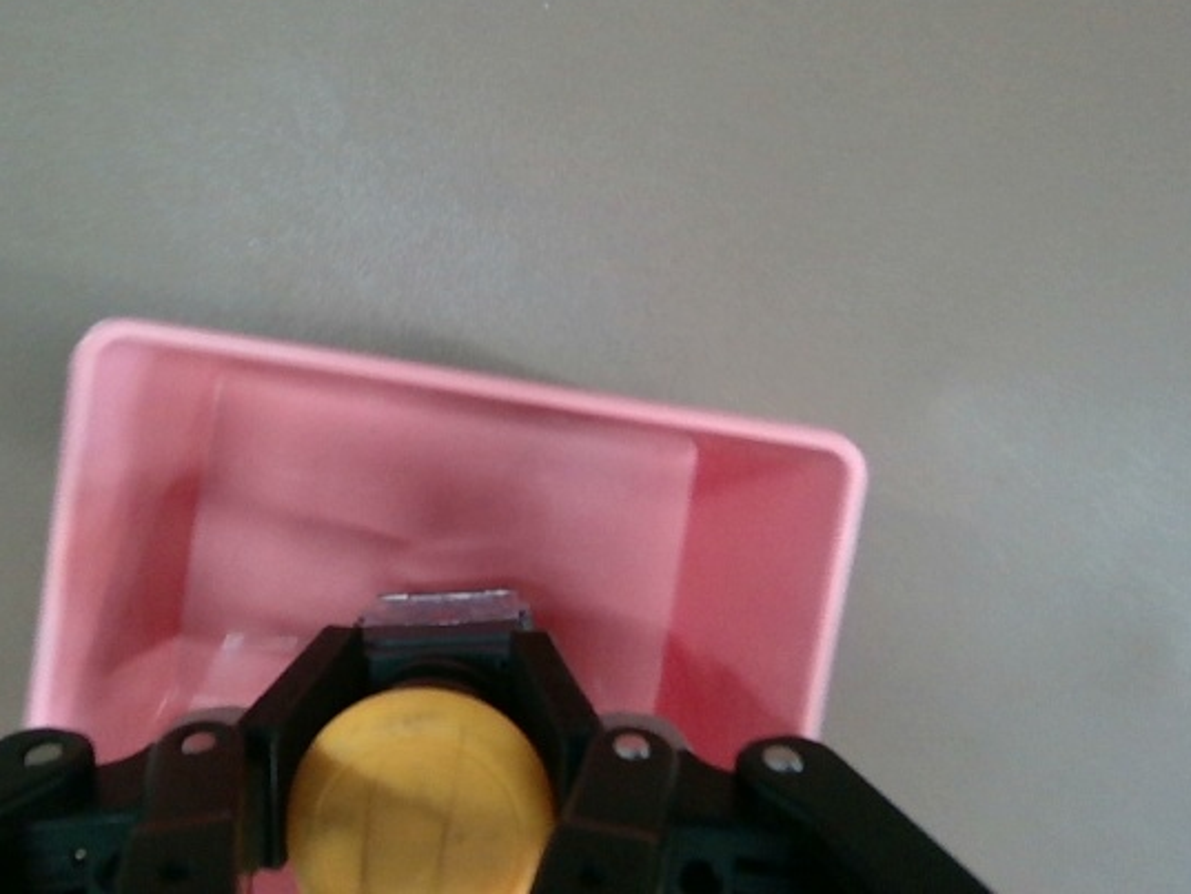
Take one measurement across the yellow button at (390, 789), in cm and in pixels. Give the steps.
Actual size ≈ 3.7 cm
Opposite edges: (291, 789), (548, 789)
Apparent size = 548 - 291 = 257 px
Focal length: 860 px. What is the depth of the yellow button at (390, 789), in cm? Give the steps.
Distance from the camera = focal length * actual size / apparent size = 860 * 3.7 / 257 = 12.4 cm
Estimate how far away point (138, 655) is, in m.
0.188
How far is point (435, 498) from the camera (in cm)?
22.2
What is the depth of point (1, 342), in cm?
21.2
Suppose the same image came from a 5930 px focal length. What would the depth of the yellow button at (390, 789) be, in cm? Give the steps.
Distance from the camera = focal length * actual size / apparent size = 5930 * 3.7 / 257 = 85.4 cm
